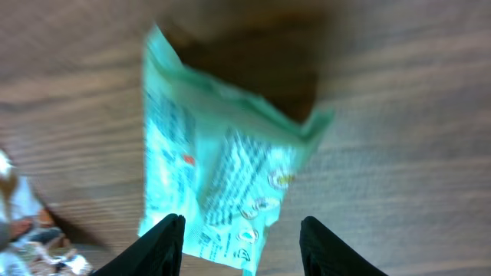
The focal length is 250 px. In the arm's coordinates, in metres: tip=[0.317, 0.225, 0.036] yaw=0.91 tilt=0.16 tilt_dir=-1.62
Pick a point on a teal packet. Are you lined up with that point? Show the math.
Teal packet: at (200, 165)
Spot straight below the gripper: (254, 162)
Offset right in the picture ~ -0.021 m
Offset up in the picture ~ 0.011 m
Picture right, in the arm's axes = (cos(yaw), sin(yaw)) = (cos(0.91), sin(0.91)) = (0.614, 0.790)
Picture up, in the arm's axes = (-sin(yaw), cos(yaw)) = (-0.790, 0.614)
Move = offset right * picture right + offset up * picture up = -0.021 * (0.614, 0.790) + 0.011 * (-0.790, 0.614) = (-0.022, -0.010) m
Goal = tip + move = (0.317, 0.225) + (-0.022, -0.010) = (0.295, 0.215) m
Length of the move = sqrt((-0.022)**2 + (-0.010)**2) = 0.024 m
Lined up (within 0.02 m)? 0.024 >= 0.02, so no
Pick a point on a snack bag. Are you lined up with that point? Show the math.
Snack bag: at (38, 253)
Spot straight below the gripper: (254, 162)
Offset right in the picture ~ -0.142 m
Offset up in the picture ~ -0.075 m
Picture right, in the arm's axes = (cos(yaw), sin(yaw)) = (cos(0.91), sin(0.91)) = (0.614, 0.790)
Picture up, in the arm's axes = (-sin(yaw), cos(yaw)) = (-0.790, 0.614)
Move = offset right * picture right + offset up * picture up = -0.142 * (0.614, 0.790) + (-0.075) * (-0.790, 0.614) = (-0.028, -0.158) m
Goal = tip + move = (0.317, 0.225) + (-0.028, -0.158) = (0.289, 0.067) m
Length of the move = sqrt((-0.028)**2 + (-0.158)**2) = 0.160 m
Lined up (within 0.02 m)? 0.160 >= 0.02, so no
